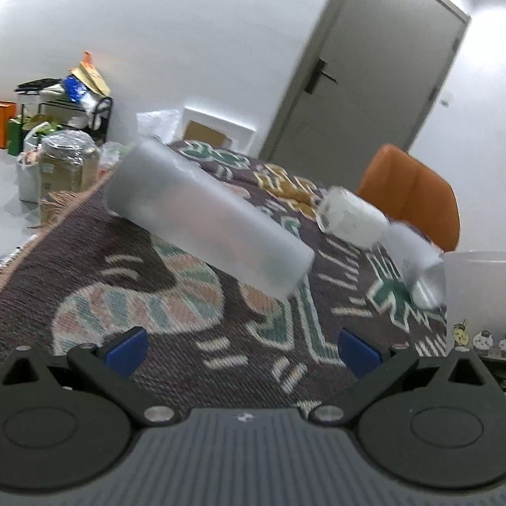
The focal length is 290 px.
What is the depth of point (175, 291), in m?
0.225
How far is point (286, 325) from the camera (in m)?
0.242
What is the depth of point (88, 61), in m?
1.251
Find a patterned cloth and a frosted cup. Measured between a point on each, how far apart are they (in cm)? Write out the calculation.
Patterned cloth: at (226, 344), depth ≈ 20.4 cm
Frosted cup: at (161, 191), depth ≈ 22.4 cm
Offset in the image plane ≈ 12.8 cm
Depth offset = 22.4 − 20.4 = 2.0 cm
Total distance = √(offset in the image plane² + depth offset²) = √(12.8² + 2.0²) = 13.0 cm
